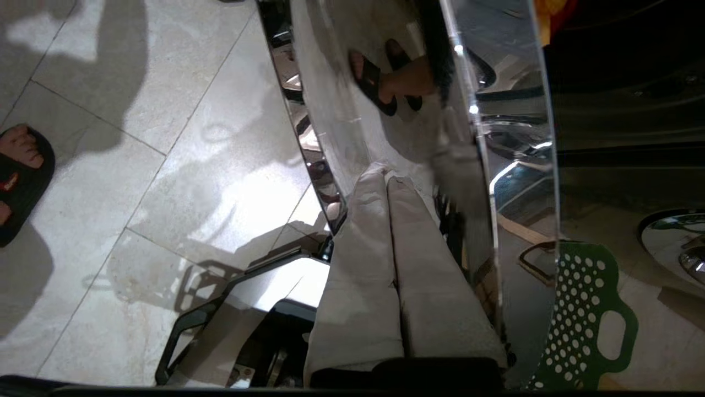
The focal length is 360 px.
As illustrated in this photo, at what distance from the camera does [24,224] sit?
975mm

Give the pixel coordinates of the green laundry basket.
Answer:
(583, 313)

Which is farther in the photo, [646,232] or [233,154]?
[233,154]

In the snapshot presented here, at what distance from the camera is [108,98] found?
983 millimetres

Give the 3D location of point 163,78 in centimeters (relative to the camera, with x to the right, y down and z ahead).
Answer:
(-51.6, -34.3, 99.5)

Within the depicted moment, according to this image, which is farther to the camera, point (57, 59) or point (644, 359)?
point (644, 359)

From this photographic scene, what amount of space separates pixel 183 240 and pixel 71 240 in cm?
29.4

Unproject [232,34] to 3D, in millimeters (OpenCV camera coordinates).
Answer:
(-331, -472, 1010)

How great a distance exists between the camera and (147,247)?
39.72 inches

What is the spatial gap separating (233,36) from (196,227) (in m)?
0.547

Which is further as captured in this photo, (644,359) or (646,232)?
(644,359)

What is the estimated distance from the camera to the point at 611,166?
66.3 centimetres

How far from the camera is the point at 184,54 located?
3.278 feet

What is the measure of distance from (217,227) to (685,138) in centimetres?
101.2

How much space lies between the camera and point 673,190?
62.2 cm

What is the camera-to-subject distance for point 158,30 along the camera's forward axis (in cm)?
99.2

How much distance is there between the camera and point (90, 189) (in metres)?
0.987

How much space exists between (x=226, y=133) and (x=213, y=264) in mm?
372
